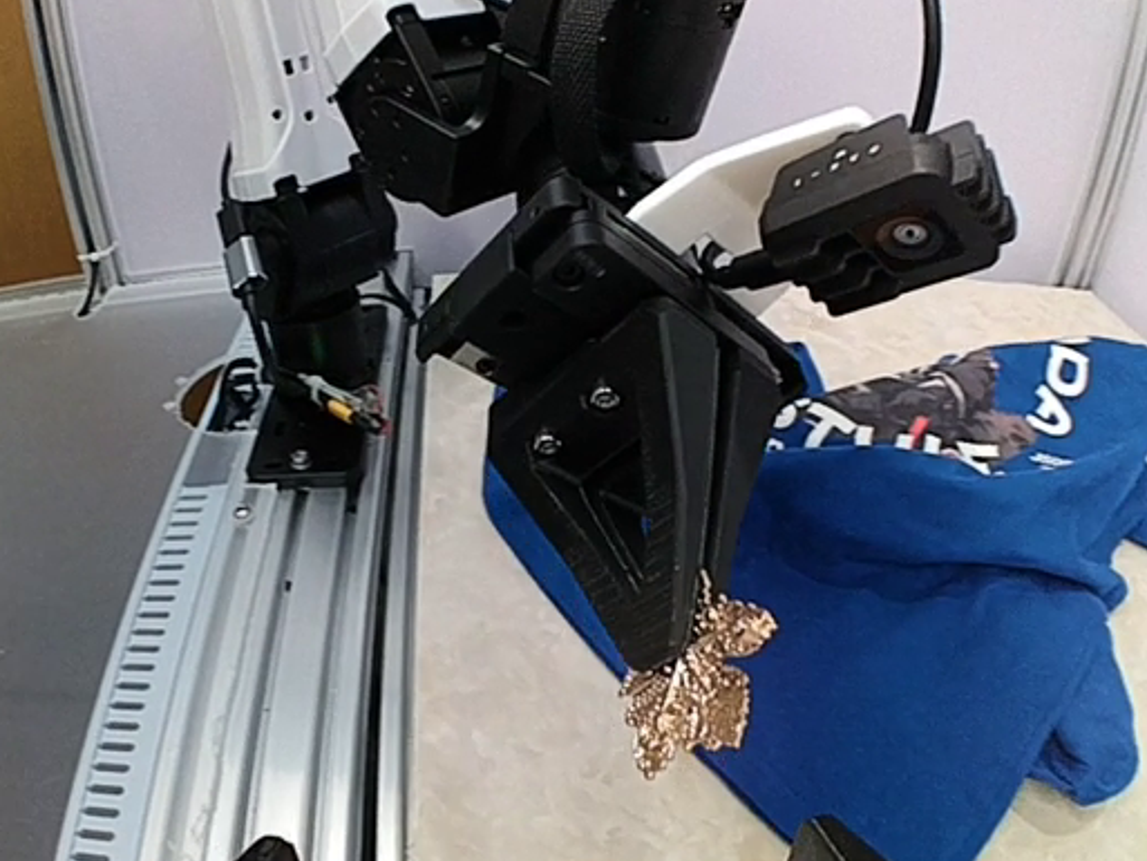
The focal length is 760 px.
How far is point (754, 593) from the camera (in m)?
0.355
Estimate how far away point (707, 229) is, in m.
0.184
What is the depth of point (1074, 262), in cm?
68.4
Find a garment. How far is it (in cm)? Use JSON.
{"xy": [944, 508], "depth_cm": 32.2}
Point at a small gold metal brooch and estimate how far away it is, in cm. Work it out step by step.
Location: (687, 707)
Opposite edges: (640, 766), (762, 609)
Apparent span = √((762 − 640)² + (766 − 609)²) = 199 px
True span ≈ 3.9 cm
Depth = focal length × true span ÷ apparent span = 760 × 3.9 ÷ 199 = 14.9 cm
